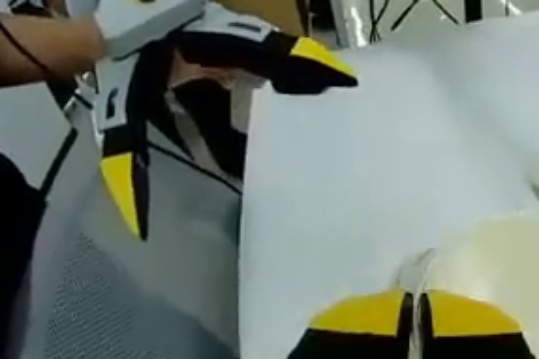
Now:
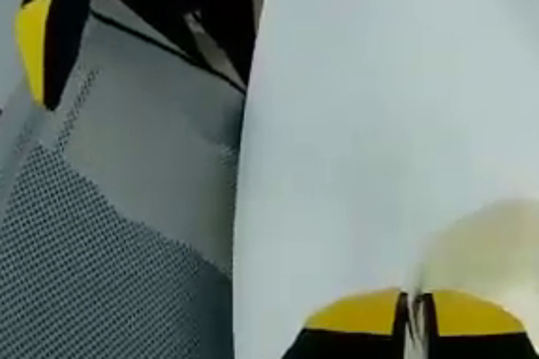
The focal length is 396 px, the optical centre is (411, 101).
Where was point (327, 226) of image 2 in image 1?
[310, 302]
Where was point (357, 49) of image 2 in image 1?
[329, 164]
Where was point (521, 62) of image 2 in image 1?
[457, 177]
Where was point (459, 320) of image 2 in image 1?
on the gripper
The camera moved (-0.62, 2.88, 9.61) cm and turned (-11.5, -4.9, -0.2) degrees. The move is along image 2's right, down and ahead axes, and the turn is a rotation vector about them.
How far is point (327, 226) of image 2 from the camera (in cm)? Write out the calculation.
Same point in image 1: (310, 302)
Lens distortion: too large to triangulate
Depth by eye ≈ 24.5 cm
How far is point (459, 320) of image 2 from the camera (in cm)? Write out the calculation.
Same point in image 1: it moves with the camera, so can't triangulate
Depth by eye ≈ 8.8 cm
